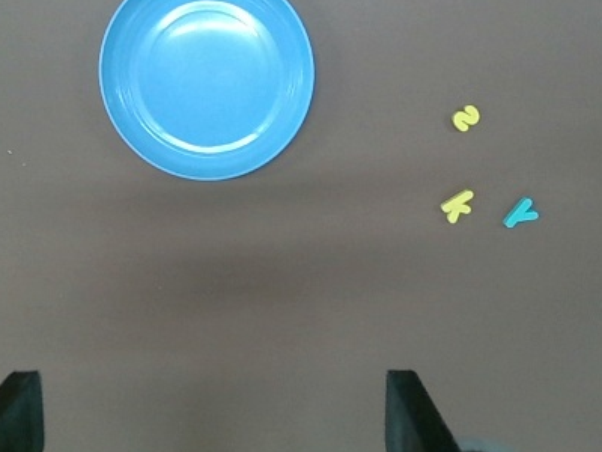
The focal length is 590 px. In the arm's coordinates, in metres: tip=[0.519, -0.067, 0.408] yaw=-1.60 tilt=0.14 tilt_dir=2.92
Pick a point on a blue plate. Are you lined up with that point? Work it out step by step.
Blue plate: pixel (206, 67)
Going straight down, the gripper lands at: (252, 133)
Offset right in the picture ≈ -0.043 m
Offset up in the picture ≈ 0.064 m
Picture right, in the arm's axes = (cos(yaw), sin(yaw)) = (cos(-1.60), sin(-1.60)) = (-0.029, -1.000)
Picture up, in the arm's axes = (-sin(yaw), cos(yaw)) = (1.000, -0.029)
Move = offset right × picture right + offset up × picture up = -0.043 × (-0.029, -1.000) + 0.064 × (1.000, -0.029) = (0.065, 0.041) m
New position = tip + move = (0.519, -0.067) + (0.065, 0.041) = (0.584, -0.026) m
Distance to move = √(0.065² + 0.041²) = 0.077 m
Lined up (within 0.02 m)? 0.077 ≥ 0.02, so no
